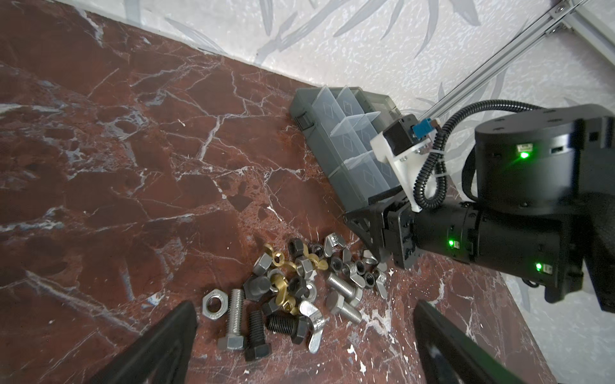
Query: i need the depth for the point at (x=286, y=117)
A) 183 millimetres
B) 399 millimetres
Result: B
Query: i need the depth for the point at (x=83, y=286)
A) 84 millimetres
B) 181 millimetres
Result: B
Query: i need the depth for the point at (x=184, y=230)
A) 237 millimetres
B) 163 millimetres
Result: A
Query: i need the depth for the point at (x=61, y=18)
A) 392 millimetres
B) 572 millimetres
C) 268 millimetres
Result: C
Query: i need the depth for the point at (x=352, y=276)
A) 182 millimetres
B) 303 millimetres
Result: B
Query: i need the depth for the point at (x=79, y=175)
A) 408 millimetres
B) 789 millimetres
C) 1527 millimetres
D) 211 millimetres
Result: D
